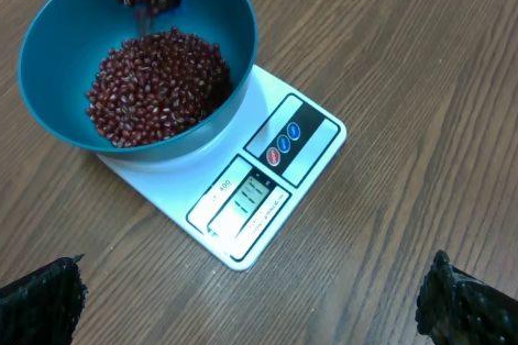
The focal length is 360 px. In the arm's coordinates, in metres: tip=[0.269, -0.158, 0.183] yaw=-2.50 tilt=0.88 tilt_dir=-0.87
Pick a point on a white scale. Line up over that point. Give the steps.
White scale: pixel (230, 189)
Going straight down, the gripper lands at: (274, 300)
Error right in the image ≈ -0.034 m
Error up in the image ≈ 0.082 m
Image right, in the arm's axes = (cos(yaw), sin(yaw)) = (cos(-2.50), sin(-2.50)) = (-0.801, -0.598)
Image up, in the arm's axes = (-sin(yaw), cos(yaw)) = (0.598, -0.801)
Move = error right × image right + error up × image up = -0.034 × (-0.801, -0.598) + 0.082 × (0.598, -0.801) = (0.076, -0.045) m
Target = tip + move = (0.269, -0.158) + (0.076, -0.045) = (0.345, -0.203) m
Distance to move = √(0.076² + (-0.045)²) = 0.088 m
Lined up before moving (within 0.02 m)? 0.088 ≥ 0.02, so no
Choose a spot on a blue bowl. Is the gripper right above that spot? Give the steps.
Blue bowl: pixel (81, 25)
Going straight down, the gripper lands at: (274, 300)
Error right in the image ≈ -0.151 m
Error up in the image ≈ 0.202 m
Image right, in the arm's axes = (cos(yaw), sin(yaw)) = (cos(-2.50), sin(-2.50)) = (-0.801, -0.598)
Image up, in the arm's axes = (-sin(yaw), cos(yaw)) = (0.598, -0.801)
Move = error right × image right + error up × image up = -0.151 × (-0.801, -0.598) + 0.202 × (0.598, -0.801) = (0.242, -0.072) m
Target = tip + move = (0.269, -0.158) + (0.242, -0.072) = (0.511, -0.230) m
Distance to move = √(0.242² + (-0.072)²) = 0.252 m
Lined up (within 0.02 m)? 0.252 ≥ 0.02, so no
